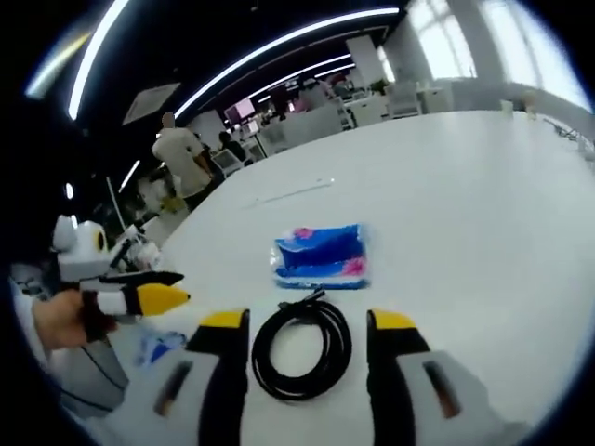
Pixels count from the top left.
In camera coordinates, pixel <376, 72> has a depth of 3.63 m.
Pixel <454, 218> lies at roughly 0.22 m from the camera.
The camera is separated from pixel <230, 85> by 3.89 m.
